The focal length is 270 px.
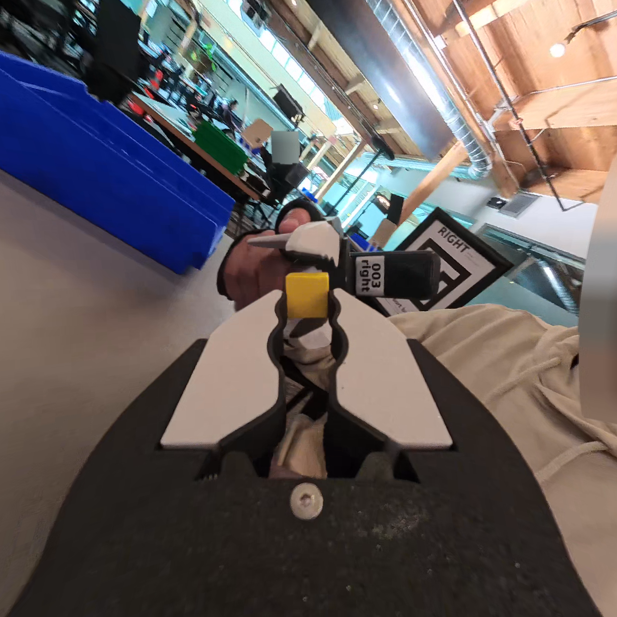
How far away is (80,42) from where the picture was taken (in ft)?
9.898

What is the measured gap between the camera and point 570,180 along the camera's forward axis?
3583 millimetres

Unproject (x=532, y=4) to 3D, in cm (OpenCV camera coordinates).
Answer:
(204.4, -277.2, 251.6)

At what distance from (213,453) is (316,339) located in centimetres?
10.7

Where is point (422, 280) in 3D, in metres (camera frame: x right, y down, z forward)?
(0.102, -0.024, 0.244)

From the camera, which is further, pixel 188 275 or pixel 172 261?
pixel 188 275

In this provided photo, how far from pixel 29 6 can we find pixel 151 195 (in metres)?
3.543

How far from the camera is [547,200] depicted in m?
3.751

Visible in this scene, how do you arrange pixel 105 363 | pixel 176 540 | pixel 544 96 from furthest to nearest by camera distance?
1. pixel 544 96
2. pixel 105 363
3. pixel 176 540

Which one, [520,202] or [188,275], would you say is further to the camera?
[520,202]

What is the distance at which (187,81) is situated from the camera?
5031mm

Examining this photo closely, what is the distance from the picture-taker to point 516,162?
13.131ft

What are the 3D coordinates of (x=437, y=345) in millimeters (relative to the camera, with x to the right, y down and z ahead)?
(211, 61, 440)

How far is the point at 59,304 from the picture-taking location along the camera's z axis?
244mm

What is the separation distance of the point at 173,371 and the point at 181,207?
1.087ft

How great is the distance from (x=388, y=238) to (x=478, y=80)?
2.741 metres

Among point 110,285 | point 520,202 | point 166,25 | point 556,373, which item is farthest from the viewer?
point 166,25

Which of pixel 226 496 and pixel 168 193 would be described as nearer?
pixel 226 496

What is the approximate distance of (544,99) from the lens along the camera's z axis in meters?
3.037

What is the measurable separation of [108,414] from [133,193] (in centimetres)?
26.9

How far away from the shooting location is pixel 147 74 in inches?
183.52

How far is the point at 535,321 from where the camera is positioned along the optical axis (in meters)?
0.403

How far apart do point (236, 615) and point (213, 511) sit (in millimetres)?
14
